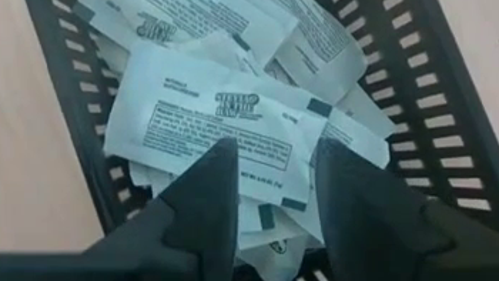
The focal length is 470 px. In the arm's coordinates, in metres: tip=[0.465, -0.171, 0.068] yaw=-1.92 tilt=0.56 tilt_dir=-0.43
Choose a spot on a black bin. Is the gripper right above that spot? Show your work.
Black bin: at (417, 24)
Where the gripper would land: (258, 177)
Offset right in the picture ~ 0.050 m
Offset up in the picture ~ 0.047 m
Picture right, in the arm's axes = (cos(yaw), sin(yaw)) = (cos(-1.92), sin(-1.92)) = (-0.342, -0.940)
Picture up, in the arm's axes = (-sin(yaw), cos(yaw)) = (0.940, -0.342)
Move = offset right * picture right + offset up * picture up = 0.050 * (-0.342, -0.940) + 0.047 * (0.940, -0.342) = (0.027, -0.063) m
Goal = tip + move = (0.465, -0.171) + (0.027, -0.063) = (0.492, -0.234) m
Distance to move = sqrt(0.027**2 + (-0.063)**2) = 0.069 m
Lined up (within 0.02 m)? 0.069 >= 0.02, so no
